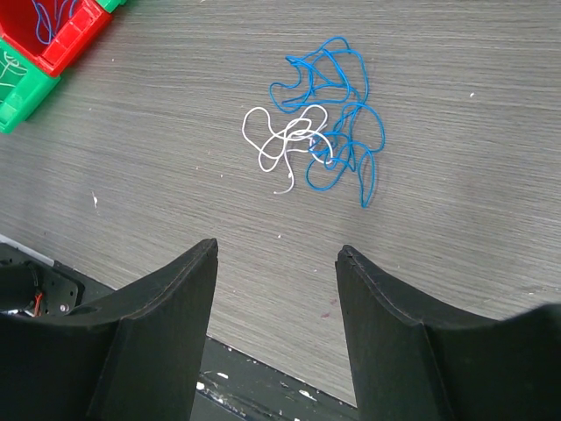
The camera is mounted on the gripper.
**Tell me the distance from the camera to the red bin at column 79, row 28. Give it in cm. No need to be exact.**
43cm

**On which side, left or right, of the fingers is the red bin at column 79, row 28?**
Left

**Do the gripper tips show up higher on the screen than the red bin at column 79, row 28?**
No

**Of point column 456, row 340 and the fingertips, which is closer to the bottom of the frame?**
Point column 456, row 340

